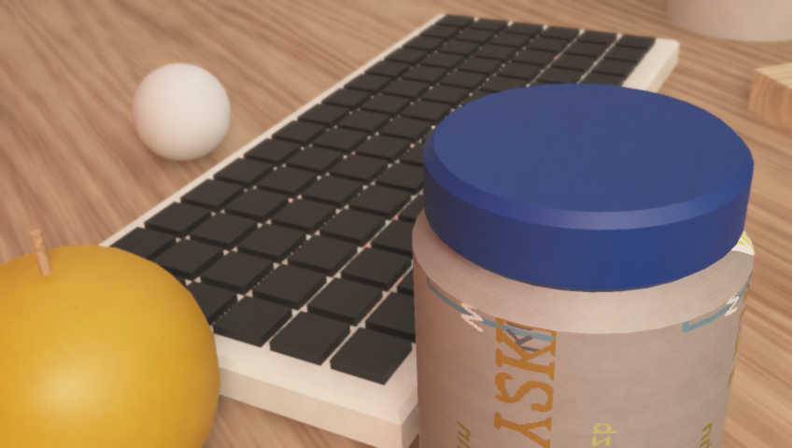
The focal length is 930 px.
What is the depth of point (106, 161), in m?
0.393
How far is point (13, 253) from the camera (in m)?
0.331
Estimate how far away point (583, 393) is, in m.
0.157
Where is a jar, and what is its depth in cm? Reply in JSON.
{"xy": [580, 271], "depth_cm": 14.8}
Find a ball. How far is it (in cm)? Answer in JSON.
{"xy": [180, 112], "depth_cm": 36.6}
